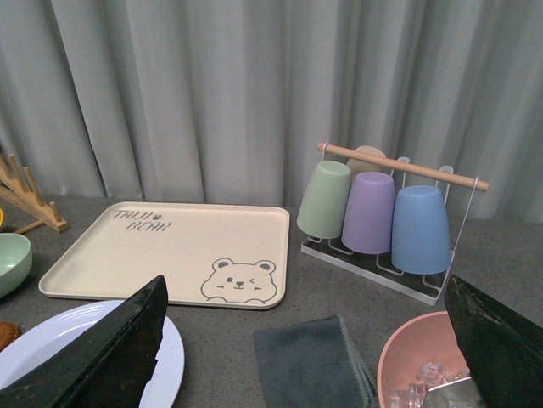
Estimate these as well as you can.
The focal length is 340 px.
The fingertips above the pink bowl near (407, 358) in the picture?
yes
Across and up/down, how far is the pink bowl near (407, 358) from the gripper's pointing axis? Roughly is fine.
right: 13 centimetres, down: 24 centimetres
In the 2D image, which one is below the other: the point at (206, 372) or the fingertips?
the point at (206, 372)
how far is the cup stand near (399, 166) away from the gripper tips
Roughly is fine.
about 43 centimetres
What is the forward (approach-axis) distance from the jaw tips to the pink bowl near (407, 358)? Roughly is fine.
about 15 centimetres
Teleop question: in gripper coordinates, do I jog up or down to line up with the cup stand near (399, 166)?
down
